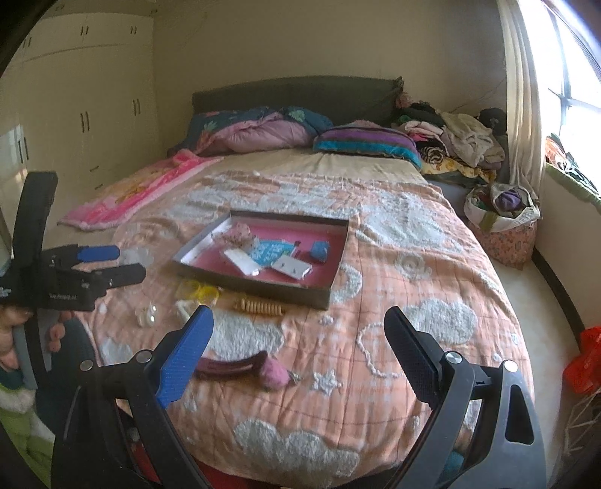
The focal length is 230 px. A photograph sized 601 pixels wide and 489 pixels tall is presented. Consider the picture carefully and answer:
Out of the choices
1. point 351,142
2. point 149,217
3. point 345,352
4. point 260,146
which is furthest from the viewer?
point 260,146

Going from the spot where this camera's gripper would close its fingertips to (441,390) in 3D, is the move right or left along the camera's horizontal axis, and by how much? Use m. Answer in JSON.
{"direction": "right", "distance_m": 0.049}

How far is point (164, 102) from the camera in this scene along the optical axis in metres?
2.149

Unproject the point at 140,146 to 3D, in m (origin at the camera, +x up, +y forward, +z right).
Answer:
(1.230, 2.155, -1.958)

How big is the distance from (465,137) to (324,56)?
152.3cm

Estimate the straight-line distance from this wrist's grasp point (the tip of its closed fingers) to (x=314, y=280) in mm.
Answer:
258

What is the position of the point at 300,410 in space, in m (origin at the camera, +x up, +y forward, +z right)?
(-0.189, 0.217, 0.001)

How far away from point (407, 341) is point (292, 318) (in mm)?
258

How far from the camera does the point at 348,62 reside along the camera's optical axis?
1.678 m

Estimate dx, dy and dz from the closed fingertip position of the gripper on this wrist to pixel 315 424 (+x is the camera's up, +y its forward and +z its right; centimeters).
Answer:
(-16.5, 7.4, 1.7)

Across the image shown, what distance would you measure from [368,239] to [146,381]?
471 millimetres

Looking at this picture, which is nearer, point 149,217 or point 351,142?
point 149,217

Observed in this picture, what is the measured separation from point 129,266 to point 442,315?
0.411 meters

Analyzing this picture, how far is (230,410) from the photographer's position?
0.719 ft

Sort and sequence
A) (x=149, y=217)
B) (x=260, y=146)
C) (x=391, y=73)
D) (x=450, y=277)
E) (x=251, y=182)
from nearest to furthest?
(x=450, y=277)
(x=149, y=217)
(x=251, y=182)
(x=260, y=146)
(x=391, y=73)

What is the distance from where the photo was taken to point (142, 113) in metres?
2.003

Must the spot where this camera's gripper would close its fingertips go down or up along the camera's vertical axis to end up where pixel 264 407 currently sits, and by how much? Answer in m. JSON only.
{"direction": "down", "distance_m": 0.153}

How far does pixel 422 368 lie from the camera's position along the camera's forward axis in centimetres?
7.1

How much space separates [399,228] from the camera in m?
0.534

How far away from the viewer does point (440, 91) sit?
5.051ft

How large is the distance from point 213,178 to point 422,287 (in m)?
0.858

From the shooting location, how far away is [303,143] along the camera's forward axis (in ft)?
4.614

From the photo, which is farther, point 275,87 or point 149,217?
point 275,87

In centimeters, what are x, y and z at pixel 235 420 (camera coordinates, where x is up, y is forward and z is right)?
(-20.8, 21.0, -7.6)

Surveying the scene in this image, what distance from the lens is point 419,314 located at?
31.0 cm

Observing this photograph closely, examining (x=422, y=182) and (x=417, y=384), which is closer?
(x=417, y=384)

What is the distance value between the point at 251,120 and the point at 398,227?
4.190 feet
